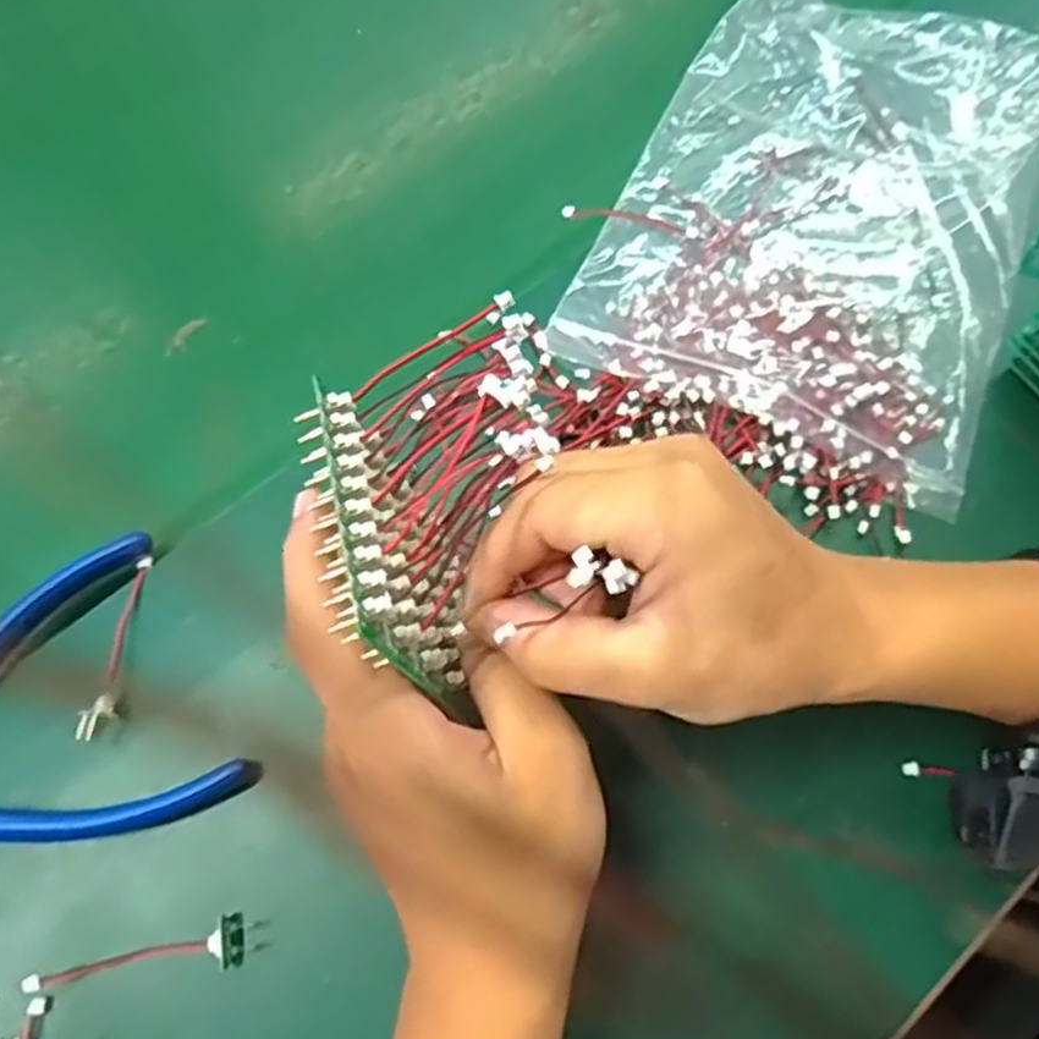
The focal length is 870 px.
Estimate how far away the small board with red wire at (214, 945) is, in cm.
27.2
